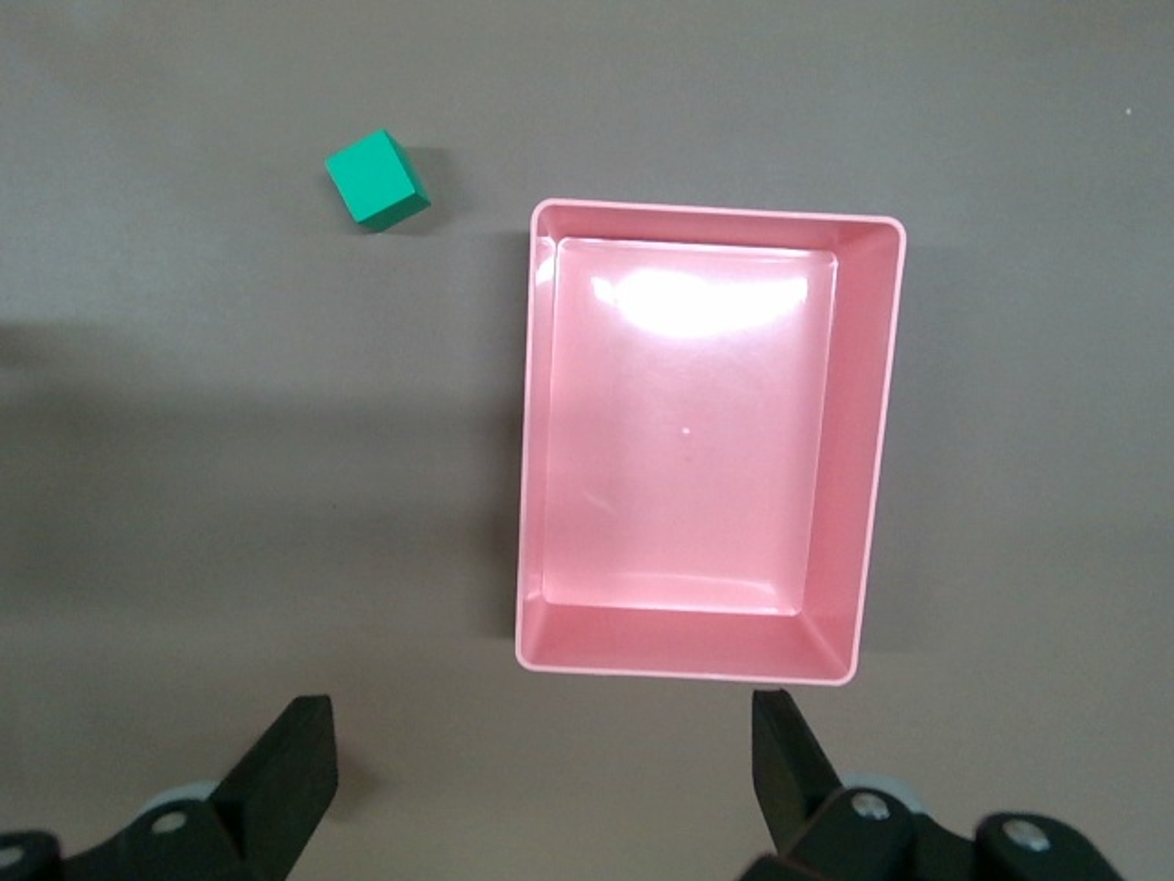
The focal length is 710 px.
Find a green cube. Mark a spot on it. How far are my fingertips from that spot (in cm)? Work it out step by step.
Where the fingertips would meet: pixel (544, 702), depth ≈ 16.4 cm
Green cube: pixel (376, 182), depth ≈ 49.5 cm
Ahead = object depth − fingertip depth = 49.5 − 16.4 = 33.1 cm
Right of the fingertips ≈ -13.9 cm
Down from the fingertips ≈ -24.2 cm
Distance = √(ahead² + right² + down²) = √(33.1² + (-13.9)² + (-24.2)²) = 43.3 cm
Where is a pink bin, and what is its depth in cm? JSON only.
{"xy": [710, 356], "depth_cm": 55.9}
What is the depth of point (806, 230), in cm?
48.2
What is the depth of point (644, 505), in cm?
58.0
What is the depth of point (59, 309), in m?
0.559
